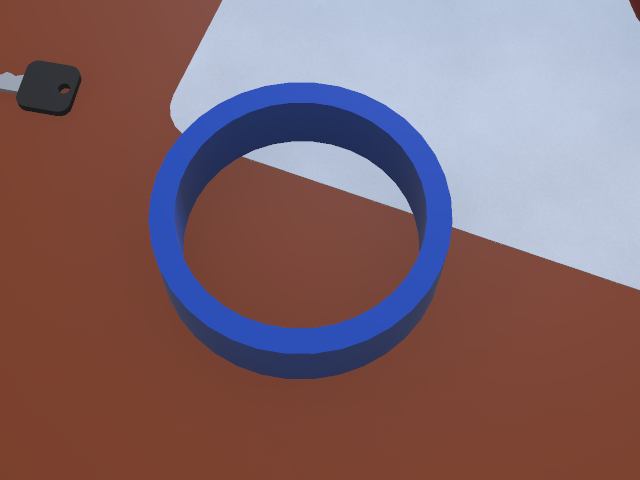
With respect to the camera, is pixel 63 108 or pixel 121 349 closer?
pixel 121 349

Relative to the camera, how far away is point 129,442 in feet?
0.988

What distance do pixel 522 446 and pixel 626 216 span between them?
86 millimetres

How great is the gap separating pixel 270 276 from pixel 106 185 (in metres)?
0.064

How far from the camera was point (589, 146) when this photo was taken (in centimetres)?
34.5

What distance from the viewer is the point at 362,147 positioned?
337 mm

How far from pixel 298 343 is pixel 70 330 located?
0.076m

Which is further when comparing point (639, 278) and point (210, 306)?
point (639, 278)

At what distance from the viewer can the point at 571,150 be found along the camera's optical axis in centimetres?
34.4

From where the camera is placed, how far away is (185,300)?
0.965 feet

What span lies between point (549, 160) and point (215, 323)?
129 mm

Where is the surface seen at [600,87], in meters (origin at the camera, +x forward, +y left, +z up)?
(0.355, -0.098, 0.053)

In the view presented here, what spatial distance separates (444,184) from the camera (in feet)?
1.020

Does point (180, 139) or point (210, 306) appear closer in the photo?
point (210, 306)

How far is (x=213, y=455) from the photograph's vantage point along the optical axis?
30.0 centimetres

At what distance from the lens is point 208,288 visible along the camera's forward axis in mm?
322

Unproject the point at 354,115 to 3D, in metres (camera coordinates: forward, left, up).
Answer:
(0.323, -0.011, 0.039)
